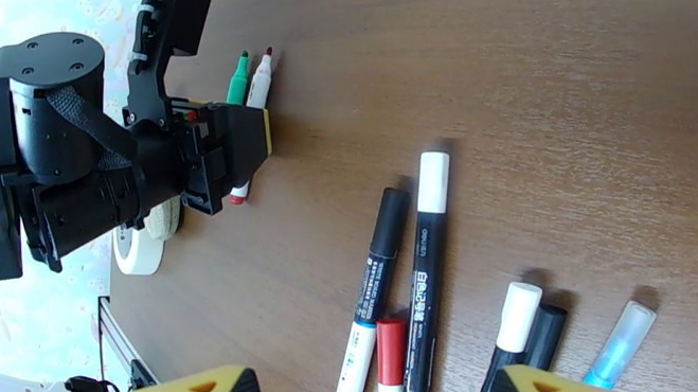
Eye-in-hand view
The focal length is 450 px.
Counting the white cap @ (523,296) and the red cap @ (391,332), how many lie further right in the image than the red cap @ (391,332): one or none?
one
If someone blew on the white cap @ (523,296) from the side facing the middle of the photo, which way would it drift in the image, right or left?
right
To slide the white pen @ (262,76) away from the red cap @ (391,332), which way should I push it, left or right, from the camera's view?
left
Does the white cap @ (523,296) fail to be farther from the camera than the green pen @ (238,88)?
yes
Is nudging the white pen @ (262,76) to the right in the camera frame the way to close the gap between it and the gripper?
yes
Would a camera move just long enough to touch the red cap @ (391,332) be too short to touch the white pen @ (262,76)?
yes
